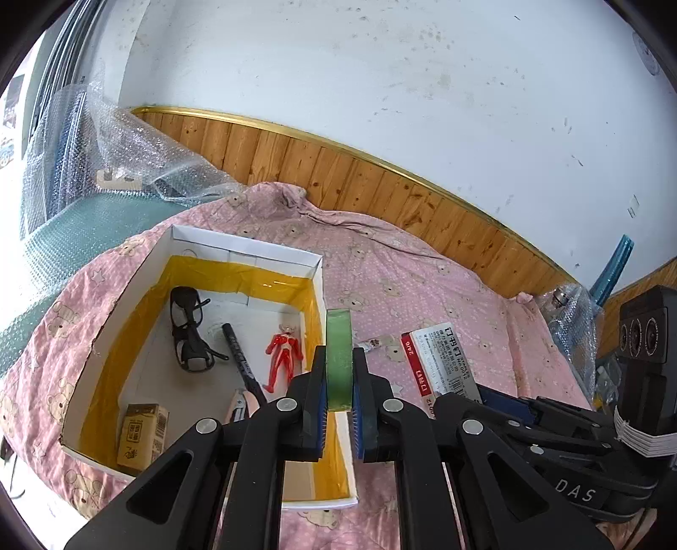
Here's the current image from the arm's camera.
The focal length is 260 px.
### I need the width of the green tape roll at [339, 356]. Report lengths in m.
0.010 m.

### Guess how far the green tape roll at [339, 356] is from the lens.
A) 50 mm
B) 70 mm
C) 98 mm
C) 98 mm

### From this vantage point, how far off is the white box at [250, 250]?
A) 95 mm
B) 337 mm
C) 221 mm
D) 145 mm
B) 337 mm

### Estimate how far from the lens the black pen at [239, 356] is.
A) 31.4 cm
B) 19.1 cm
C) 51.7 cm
A) 31.4 cm

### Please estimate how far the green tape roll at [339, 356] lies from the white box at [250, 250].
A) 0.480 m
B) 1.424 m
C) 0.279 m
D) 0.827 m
C) 0.279 m

